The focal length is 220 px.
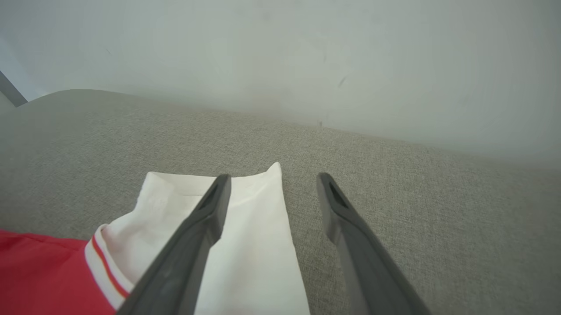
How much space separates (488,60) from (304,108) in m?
0.259

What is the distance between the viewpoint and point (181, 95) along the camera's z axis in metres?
0.495

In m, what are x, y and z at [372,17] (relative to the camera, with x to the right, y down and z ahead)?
(0.119, -0.202, 0.272)

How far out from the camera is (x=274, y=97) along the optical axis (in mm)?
411

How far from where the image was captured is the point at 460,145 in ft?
1.091

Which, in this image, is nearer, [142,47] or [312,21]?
[312,21]

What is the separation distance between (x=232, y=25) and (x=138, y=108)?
207 millimetres

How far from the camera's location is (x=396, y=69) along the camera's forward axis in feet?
0.983

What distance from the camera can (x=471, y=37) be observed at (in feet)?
0.801

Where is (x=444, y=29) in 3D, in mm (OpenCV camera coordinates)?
(198, -174, 250)

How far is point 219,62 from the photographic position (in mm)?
405

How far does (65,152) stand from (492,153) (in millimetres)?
545

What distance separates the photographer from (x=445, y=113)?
12.25 inches

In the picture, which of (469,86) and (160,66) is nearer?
(469,86)

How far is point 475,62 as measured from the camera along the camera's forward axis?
25.8 centimetres

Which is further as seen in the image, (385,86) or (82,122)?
(385,86)

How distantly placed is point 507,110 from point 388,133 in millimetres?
151

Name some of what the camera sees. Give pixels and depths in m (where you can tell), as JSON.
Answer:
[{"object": "white sleeve", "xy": [250, 245]}, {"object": "pale wall", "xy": [280, 56], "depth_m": 0.355}]
